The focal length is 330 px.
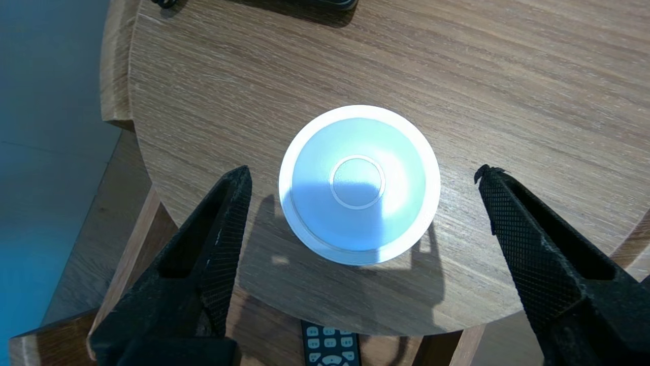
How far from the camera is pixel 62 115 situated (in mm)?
660

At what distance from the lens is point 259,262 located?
0.214 metres

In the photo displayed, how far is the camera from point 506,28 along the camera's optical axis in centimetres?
21.0

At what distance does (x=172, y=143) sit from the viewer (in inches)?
9.02

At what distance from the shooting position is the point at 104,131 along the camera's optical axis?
76.4 centimetres

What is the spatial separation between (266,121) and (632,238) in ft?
0.766

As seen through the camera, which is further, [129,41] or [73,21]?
[73,21]

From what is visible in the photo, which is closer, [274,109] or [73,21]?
[274,109]

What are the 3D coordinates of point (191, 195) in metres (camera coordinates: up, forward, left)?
(-0.008, 0.223, 0.092)

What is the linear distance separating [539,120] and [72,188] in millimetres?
889

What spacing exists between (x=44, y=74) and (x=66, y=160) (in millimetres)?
184

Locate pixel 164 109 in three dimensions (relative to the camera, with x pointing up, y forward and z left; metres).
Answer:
(0.053, 0.233, 0.115)

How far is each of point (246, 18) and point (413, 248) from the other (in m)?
0.197

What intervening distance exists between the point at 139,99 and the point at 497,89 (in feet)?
0.808

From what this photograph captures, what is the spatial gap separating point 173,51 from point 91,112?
630mm

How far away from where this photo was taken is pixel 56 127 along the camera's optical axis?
2.161 feet

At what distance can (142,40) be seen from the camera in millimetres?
243

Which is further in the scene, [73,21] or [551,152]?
[73,21]

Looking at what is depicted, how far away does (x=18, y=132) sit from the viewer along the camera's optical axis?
59.9 cm

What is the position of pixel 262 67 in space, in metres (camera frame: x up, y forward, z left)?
(0.080, 0.227, 0.044)

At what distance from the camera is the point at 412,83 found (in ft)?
0.701
